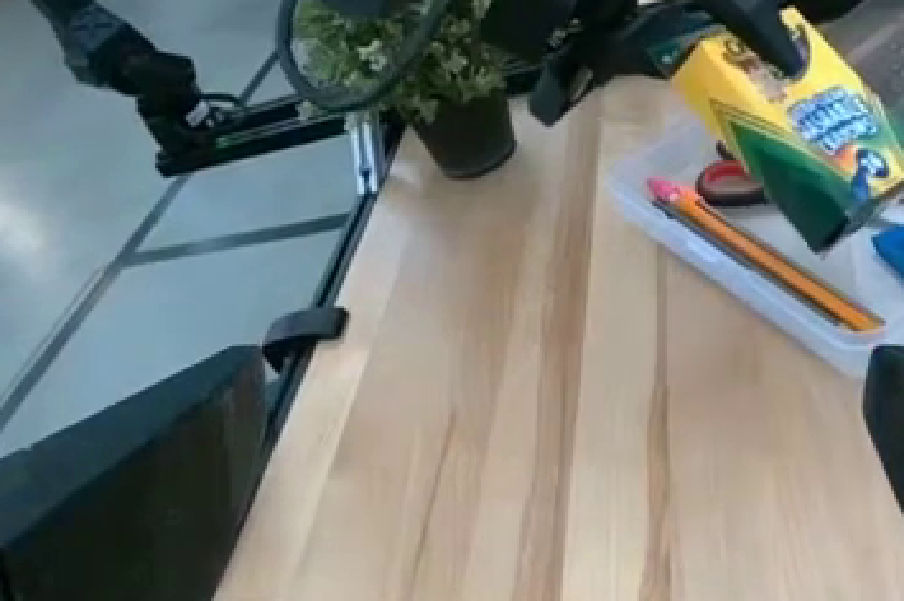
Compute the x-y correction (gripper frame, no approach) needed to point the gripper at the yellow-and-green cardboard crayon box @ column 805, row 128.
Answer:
right: 0.123 m, down: 0.023 m
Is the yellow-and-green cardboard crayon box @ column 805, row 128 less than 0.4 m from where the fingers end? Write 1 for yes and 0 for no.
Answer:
1
